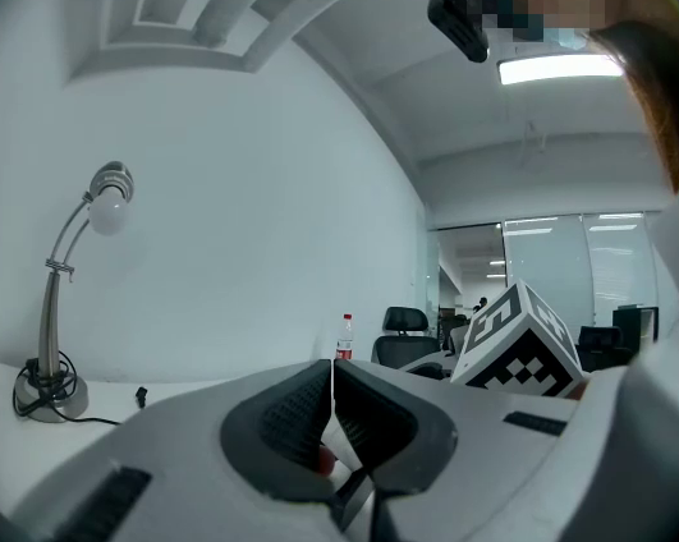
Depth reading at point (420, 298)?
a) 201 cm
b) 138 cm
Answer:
a)
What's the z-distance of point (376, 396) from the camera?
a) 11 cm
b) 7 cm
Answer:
b)
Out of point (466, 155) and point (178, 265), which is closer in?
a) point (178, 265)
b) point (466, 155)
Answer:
a)
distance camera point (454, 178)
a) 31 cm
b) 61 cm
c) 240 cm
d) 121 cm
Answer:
c)
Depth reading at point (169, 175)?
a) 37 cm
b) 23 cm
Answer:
a)
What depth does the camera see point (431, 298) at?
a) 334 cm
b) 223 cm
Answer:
b)
